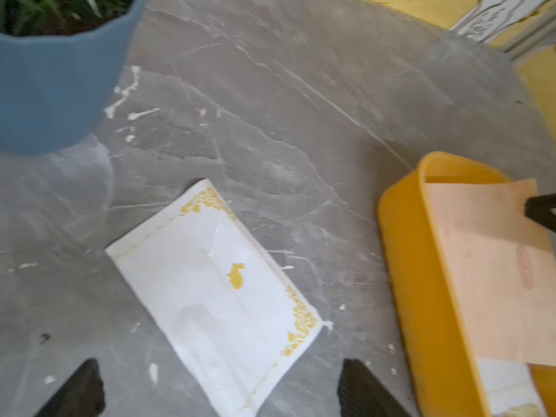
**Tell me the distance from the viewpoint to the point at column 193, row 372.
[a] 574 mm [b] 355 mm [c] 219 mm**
c

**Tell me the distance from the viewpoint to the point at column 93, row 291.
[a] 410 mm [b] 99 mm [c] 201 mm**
c

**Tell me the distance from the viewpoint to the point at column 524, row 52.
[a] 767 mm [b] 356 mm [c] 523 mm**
a

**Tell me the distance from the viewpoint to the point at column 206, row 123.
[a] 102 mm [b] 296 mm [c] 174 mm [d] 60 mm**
b

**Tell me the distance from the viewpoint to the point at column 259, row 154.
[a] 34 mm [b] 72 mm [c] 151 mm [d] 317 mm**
d

